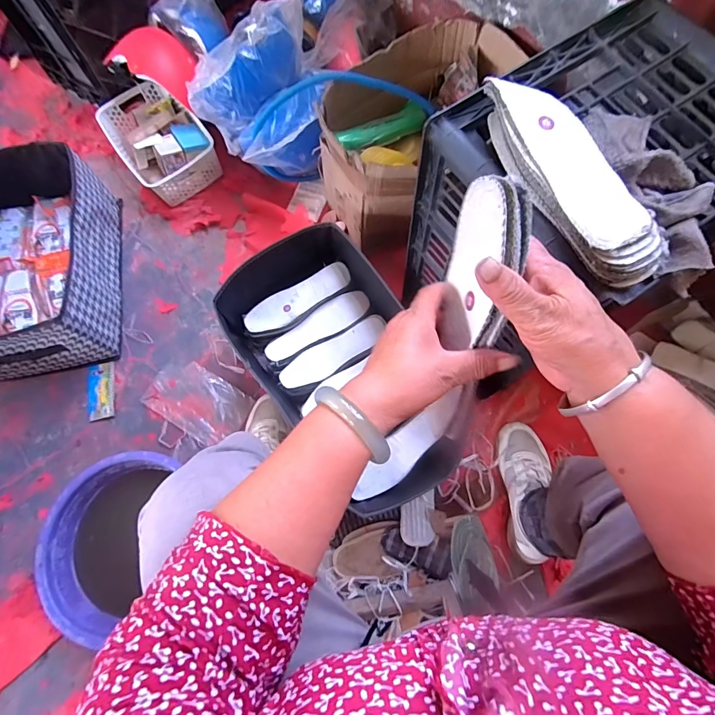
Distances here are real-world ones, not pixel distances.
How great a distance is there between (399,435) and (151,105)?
1050 millimetres

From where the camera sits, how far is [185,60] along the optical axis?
915mm

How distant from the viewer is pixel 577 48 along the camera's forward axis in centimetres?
44.8

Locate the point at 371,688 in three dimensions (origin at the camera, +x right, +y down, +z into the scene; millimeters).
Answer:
(8, 194, 232)

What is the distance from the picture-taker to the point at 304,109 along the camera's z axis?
822 millimetres

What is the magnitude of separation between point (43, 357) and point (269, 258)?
1.664 ft

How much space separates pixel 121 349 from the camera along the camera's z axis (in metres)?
0.868

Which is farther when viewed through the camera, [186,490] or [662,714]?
[186,490]

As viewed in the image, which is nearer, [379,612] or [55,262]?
[379,612]

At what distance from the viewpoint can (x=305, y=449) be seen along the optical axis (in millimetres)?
276

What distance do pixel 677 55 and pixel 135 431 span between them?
40.67 inches

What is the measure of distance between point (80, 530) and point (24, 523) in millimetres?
183

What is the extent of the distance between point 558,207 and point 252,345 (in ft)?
2.074

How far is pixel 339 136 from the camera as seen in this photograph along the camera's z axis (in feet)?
2.474

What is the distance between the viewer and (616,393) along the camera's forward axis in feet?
0.815

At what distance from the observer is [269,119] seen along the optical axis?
0.812 m

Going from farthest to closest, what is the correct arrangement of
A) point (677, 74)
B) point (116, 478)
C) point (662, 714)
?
point (116, 478), point (677, 74), point (662, 714)

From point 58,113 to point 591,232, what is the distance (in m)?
1.400

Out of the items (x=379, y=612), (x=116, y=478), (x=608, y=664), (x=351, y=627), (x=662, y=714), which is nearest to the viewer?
(x=662, y=714)

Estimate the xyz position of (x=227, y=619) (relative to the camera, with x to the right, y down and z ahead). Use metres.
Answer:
(-0.078, 0.158, 0.239)

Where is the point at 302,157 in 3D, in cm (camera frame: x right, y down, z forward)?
(-12.3, -44.3, 87.9)

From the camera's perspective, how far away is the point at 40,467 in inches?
32.44
